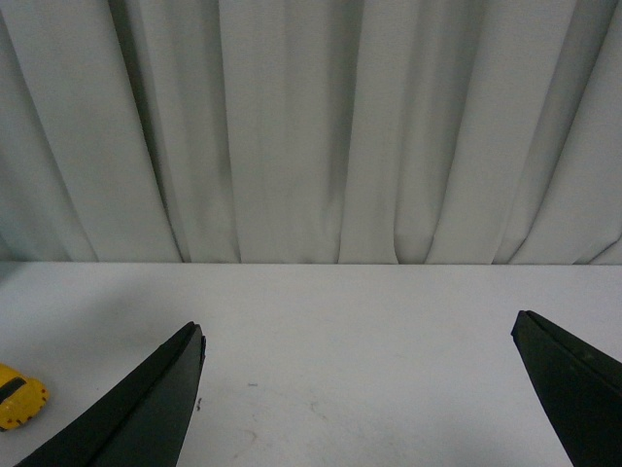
What is the lateral distance, with direction, from the gripper tips to the small glossy yellow beetle toy?
[A] 27.5 centimeters to the right [B] 27.5 centimeters to the left
[B] 27.5 centimeters to the left
if the hand moves 7 centimeters straight ahead, does it still fall short of the small glossy yellow beetle toy
[A] No [B] Yes
[B] Yes
